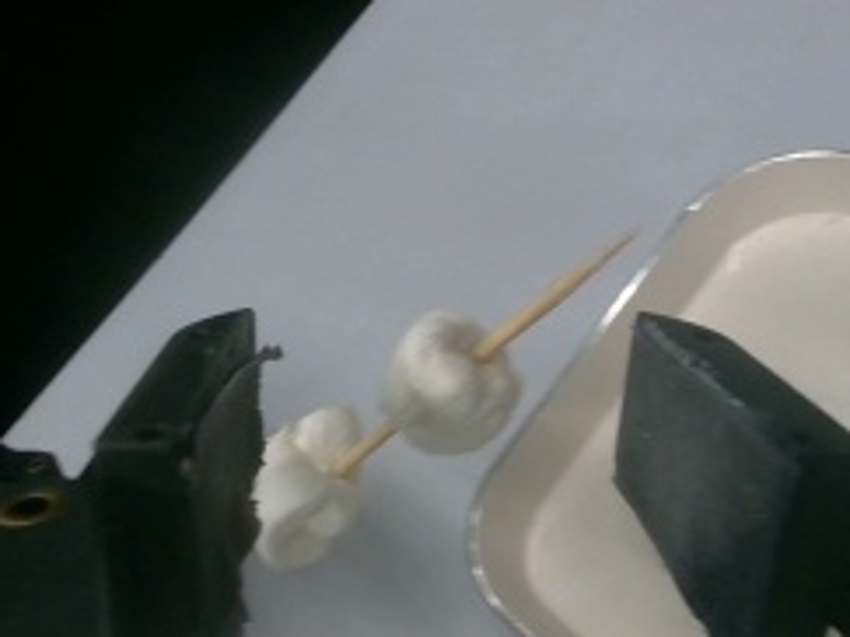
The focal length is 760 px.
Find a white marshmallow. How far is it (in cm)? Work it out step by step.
Position in the image: (452, 393)
Edges: (402, 341), (496, 435)
Apparent size = √((496 − 402)² + (435 − 341)²) = 133 px
True size ≈ 2.0 cm
Distance from the camera = focal length × true size / apparent size = 760 × 2.0 / 133 = 11.4 cm
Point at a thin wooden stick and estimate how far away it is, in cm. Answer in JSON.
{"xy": [348, 463], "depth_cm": 12.9}
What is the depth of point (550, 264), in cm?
26.8
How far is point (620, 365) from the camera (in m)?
0.217
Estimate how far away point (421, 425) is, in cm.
11.2
